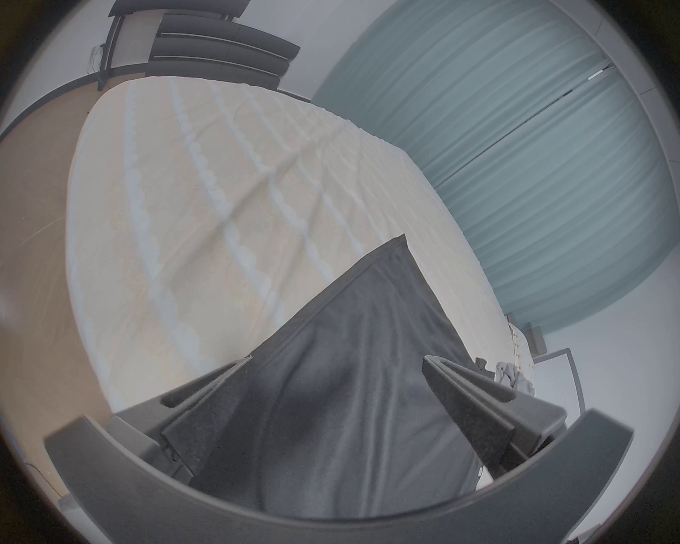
> The point at (399, 383) — depth?
[A] 7.6 in
[B] 11.0 in
[C] 22.7 in
[D] 15.8 in
[A] 7.6 in
> How far is the point at (224, 130) from where the picture was taken?
[A] 3.6 in
[B] 7.8 in
[B] 7.8 in
> Report the depth value at the point at (291, 305).
[A] 6.5 in
[B] 3.6 in
[C] 2.0 in
[D] 1.1 in
[A] 6.5 in
> The point at (320, 369) vs the point at (438, 198): is the first one nearer the camera?
[A] Yes
[B] No
[A] Yes
> For this image, determine the depth of the point at (280, 387).
[A] 4.9 in
[B] 1.6 in
[C] 2.8 in
[A] 4.9 in
> Please estimate how far the point at (322, 175) lies from the point at (280, 387).
[A] 6.4 in
[B] 11.8 in
[C] 1.8 in
[D] 3.4 in
[B] 11.8 in
> depth from camera for the point at (322, 175)
[A] 17.1 in
[B] 7.5 in
[C] 11.3 in
[D] 25.9 in
[C] 11.3 in
